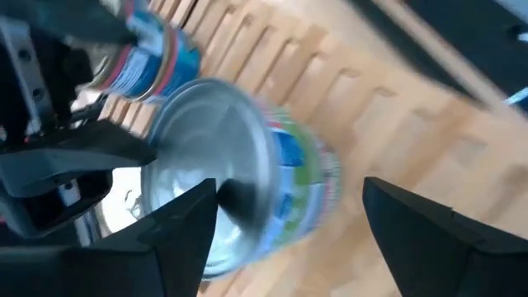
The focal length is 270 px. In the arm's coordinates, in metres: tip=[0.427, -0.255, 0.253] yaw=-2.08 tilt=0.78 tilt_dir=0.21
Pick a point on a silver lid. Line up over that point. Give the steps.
Silver lid: at (209, 136)
Going straight down, the gripper lands at: (289, 194)
Error right in the picture ≈ -0.031 m
Error up in the picture ≈ 0.025 m
Picture right, in the arm's axes = (cos(yaw), sin(yaw)) = (cos(-2.08), sin(-2.08)) = (-0.487, -0.873)
Picture up, in the arm's axes = (-sin(yaw), cos(yaw)) = (0.873, -0.487)
Move = error right × picture right + error up × picture up = -0.031 × (-0.487, -0.873) + 0.025 × (0.873, -0.487) = (0.037, 0.015) m
Target = tip + move = (0.427, -0.255) + (0.037, 0.015) = (0.464, -0.240) m
Distance to move = √(0.037² + 0.015²) = 0.040 m
Already lined up (within 0.02 m)? 0.040 ≥ 0.02, so no
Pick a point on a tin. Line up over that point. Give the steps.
Tin: at (229, 139)
Going straight down, the gripper lands at: (289, 194)
Error right in the picture ≈ -0.021 m
Error up in the picture ≈ 0.023 m
Picture right, in the arm's axes = (cos(yaw), sin(yaw)) = (cos(-2.08), sin(-2.08)) = (-0.487, -0.873)
Picture up, in the arm's axes = (-sin(yaw), cos(yaw)) = (0.873, -0.487)
Move = error right × picture right + error up × picture up = -0.021 × (-0.487, -0.873) + 0.023 × (0.873, -0.487) = (0.030, 0.007) m
Target = tip + move = (0.427, -0.255) + (0.030, 0.007) = (0.457, -0.248) m
Distance to move = √(0.030² + 0.007²) = 0.031 m
Already lined up (within 0.02 m)? 0.031 ≥ 0.02, so no
